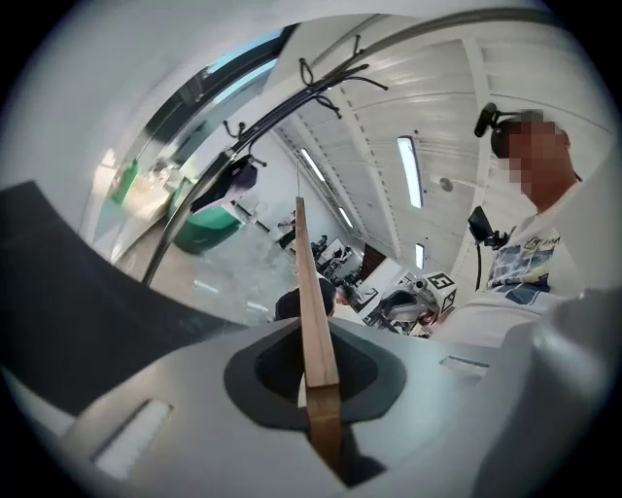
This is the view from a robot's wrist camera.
At what distance from the camera does the spot at pixel 358,216 appear? Answer in cm. Round it. 525 centimetres.
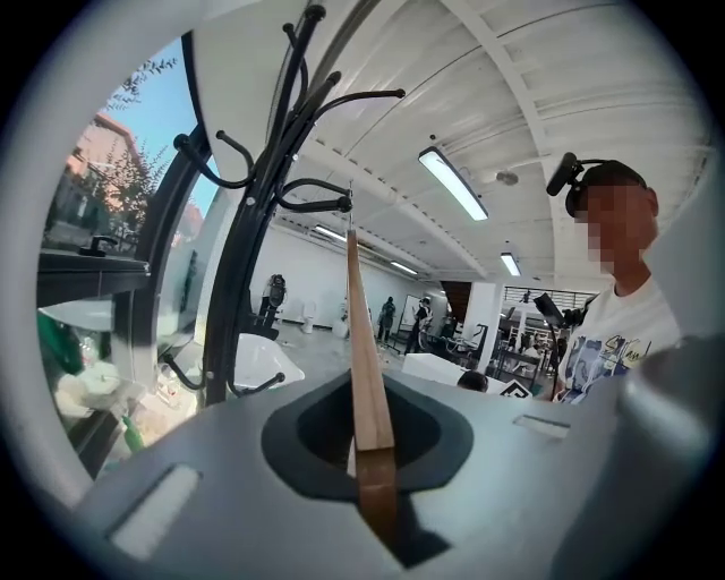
At what distance from the camera does the spot at pixel 365,145 appear? Answer in cm. Round it. 157 centimetres.
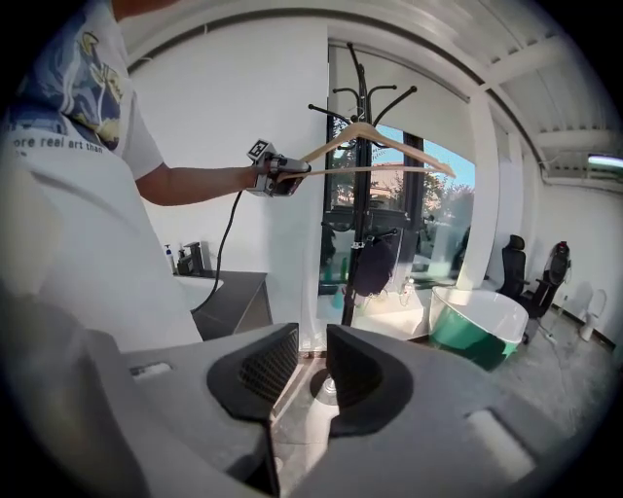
At what distance from the camera does the spot at pixel 186,256 appear? Answer in cm. Round it. 67 centimetres.
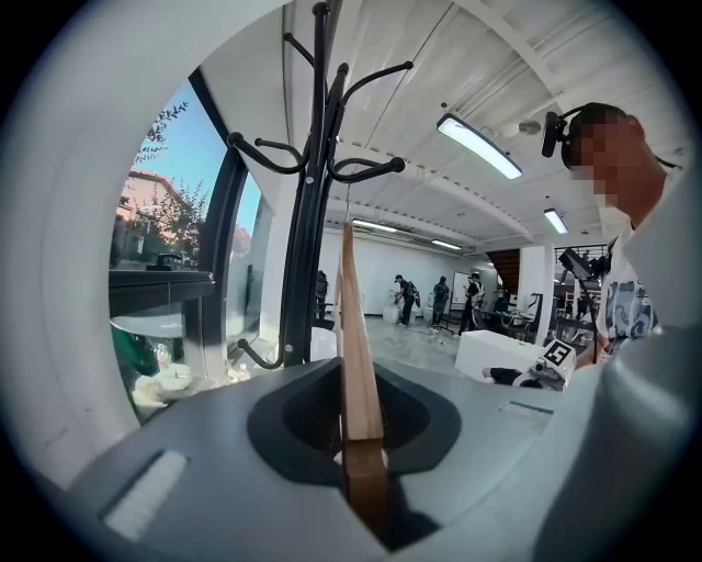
At what distance from the camera does the spot at pixel 482,268 appear? Answer in cm. Round it. 499 centimetres.
